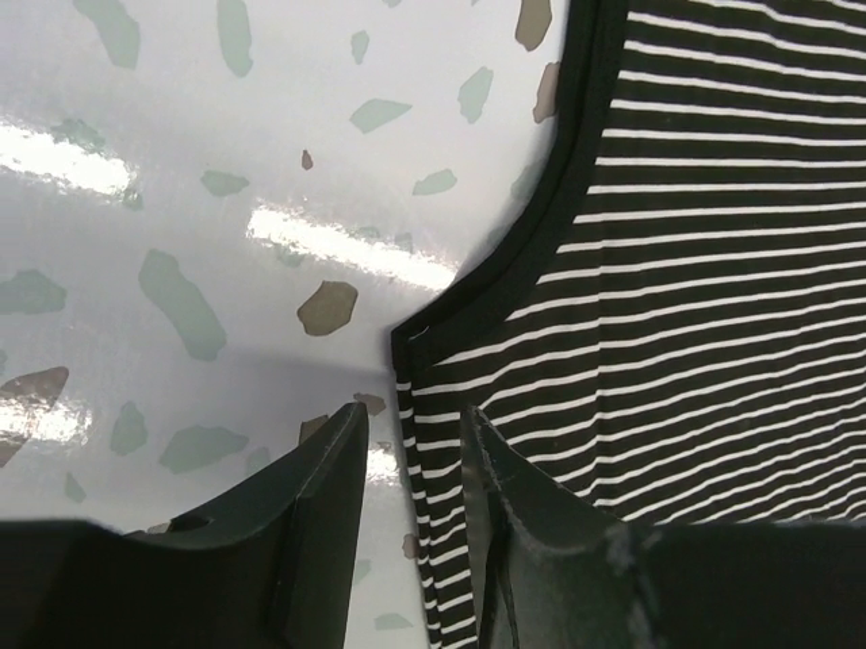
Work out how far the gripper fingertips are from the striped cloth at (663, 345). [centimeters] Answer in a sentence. Distance from the claw tips to the striped cloth is estimated at 11.8cm.
